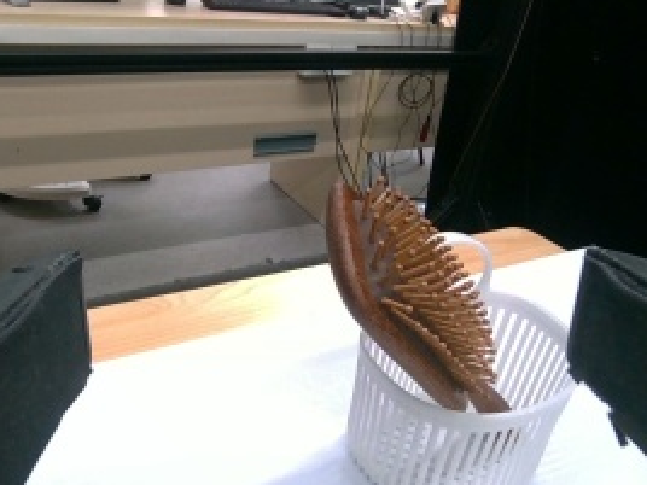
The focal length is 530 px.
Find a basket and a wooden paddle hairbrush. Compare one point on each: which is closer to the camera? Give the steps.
Basket: at (450, 462), depth ~ 27.7 cm
Wooden paddle hairbrush: at (411, 295), depth ~ 21.7 cm
Compare the depths: 21.7 < 27.7
Closer: wooden paddle hairbrush
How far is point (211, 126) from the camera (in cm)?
148.6
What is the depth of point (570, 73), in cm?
139.1
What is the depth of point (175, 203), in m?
2.016
